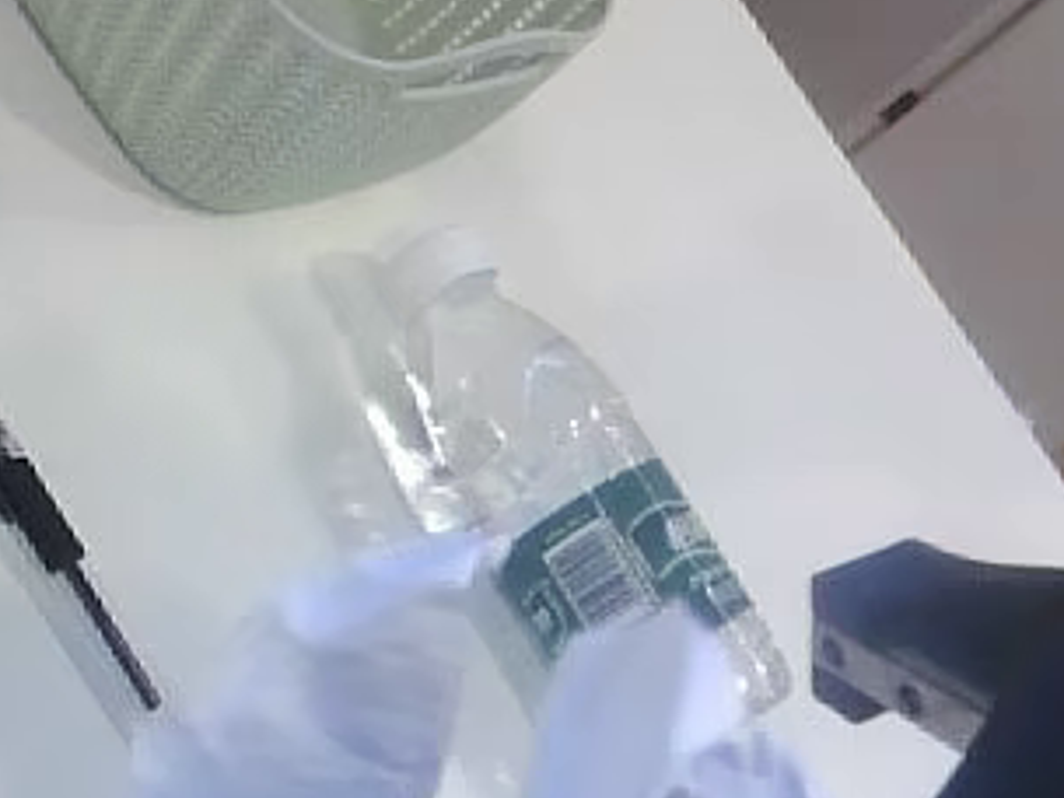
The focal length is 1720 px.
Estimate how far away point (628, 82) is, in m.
0.67
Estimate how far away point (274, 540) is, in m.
0.48
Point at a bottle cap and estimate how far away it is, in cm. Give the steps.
Position in the image: (428, 267)
Endpoints: (387, 293), (483, 243)
Span in the image = sqrt((483 - 387)**2 + (293 - 243)**2) = 108 px
True span ~ 3.4 cm
Distance = focal length * true span / span in the image = 1720 * 3.4 / 108 = 54.1 cm
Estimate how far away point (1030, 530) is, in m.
0.72
